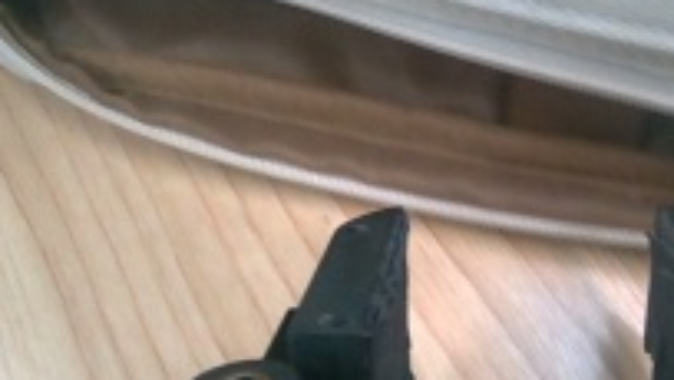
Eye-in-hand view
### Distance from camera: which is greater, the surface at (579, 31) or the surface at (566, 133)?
The surface at (566, 133)

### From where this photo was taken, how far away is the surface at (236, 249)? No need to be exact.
14 centimetres

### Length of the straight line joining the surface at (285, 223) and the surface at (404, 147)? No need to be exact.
3 centimetres

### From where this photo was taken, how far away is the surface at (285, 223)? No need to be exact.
14 centimetres

